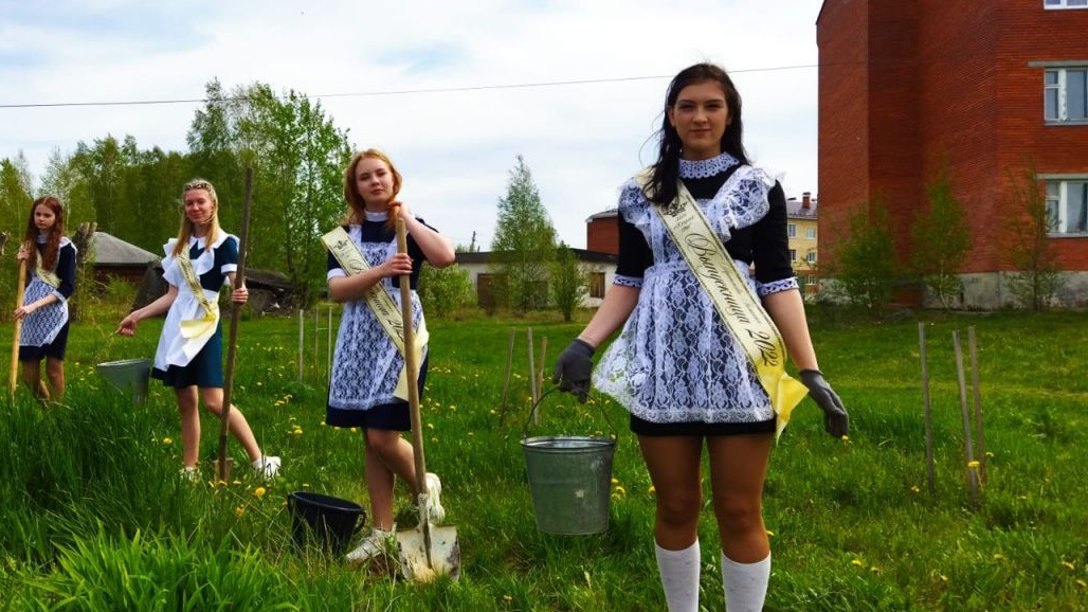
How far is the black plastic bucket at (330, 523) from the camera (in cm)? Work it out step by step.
Edge pixels: (291, 522), (364, 522)
True size ≈ 29.7 cm
Size in pixels = 364 - 291 = 73 px
Focal length ≈ 1040 px
Depth = focal length × true size / size in pixels = 1040 × 29.7 / 73 = 423.1 cm
